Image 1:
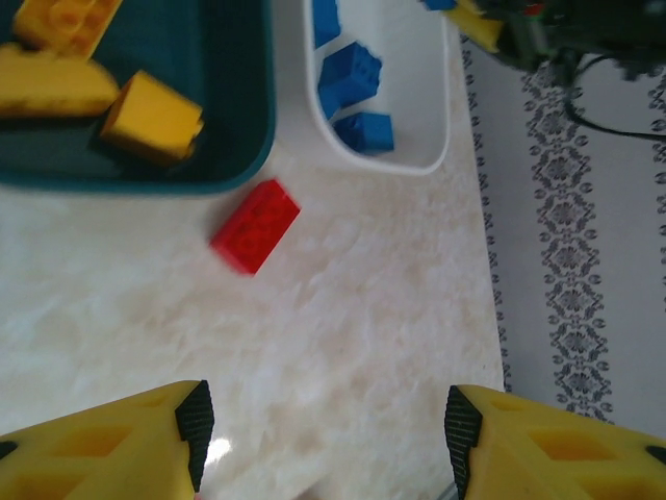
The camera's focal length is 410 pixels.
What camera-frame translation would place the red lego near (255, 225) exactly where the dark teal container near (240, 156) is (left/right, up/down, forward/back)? left 0.1 inches; up 1.5 inches; back 1.3 inches
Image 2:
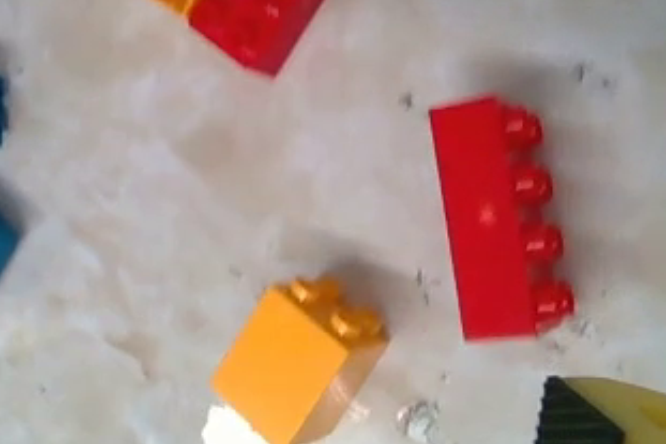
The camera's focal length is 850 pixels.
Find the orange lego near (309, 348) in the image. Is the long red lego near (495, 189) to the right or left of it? right
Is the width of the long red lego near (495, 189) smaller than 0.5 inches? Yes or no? no
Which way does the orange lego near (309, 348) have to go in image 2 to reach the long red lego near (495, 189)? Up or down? up
